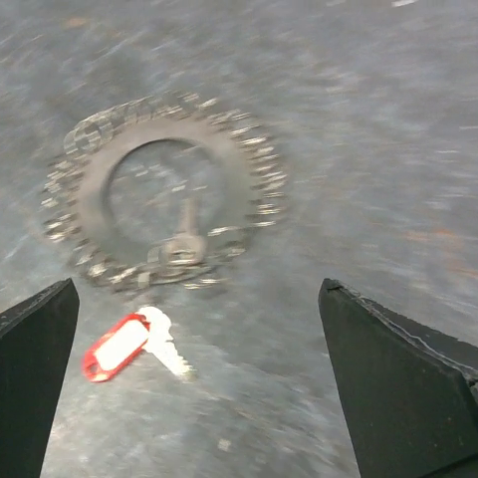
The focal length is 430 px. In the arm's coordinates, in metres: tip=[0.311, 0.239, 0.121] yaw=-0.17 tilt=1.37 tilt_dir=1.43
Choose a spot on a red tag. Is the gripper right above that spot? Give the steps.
Red tag: at (116, 347)
Going straight down, the gripper lands at: (218, 358)
Offset right in the image ~ -0.061 m
Offset up in the image ~ 0.008 m
Image right, in the arm's axes = (cos(yaw), sin(yaw)) = (cos(-0.17), sin(-0.17)) = (0.986, -0.169)
Image up, in the arm's axes = (-sin(yaw), cos(yaw)) = (0.169, 0.986)
Move = offset right * image right + offset up * image up = -0.061 * (0.986, -0.169) + 0.008 * (0.169, 0.986) = (-0.059, 0.018) m
Goal = tip + move = (0.311, 0.239) + (-0.059, 0.018) = (0.252, 0.257) m
Distance to move = sqrt((-0.059)**2 + 0.018**2) = 0.062 m
Lined up (within 0.02 m)? 0.062 >= 0.02, so no
